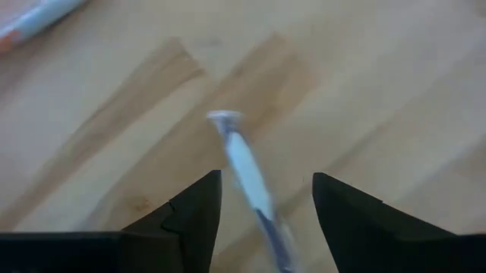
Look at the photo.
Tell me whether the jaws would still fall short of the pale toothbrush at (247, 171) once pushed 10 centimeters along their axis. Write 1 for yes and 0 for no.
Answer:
0
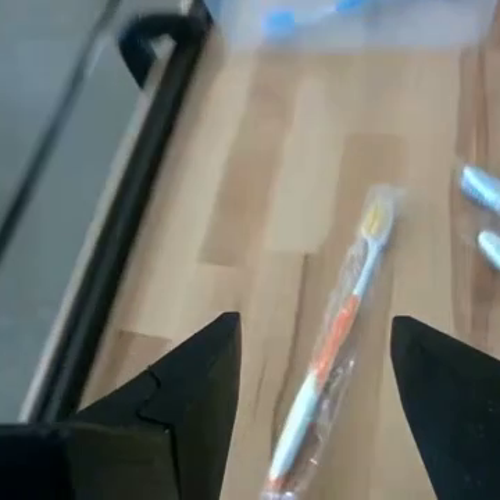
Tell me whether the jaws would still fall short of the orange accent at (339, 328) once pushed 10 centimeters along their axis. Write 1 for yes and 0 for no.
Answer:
1
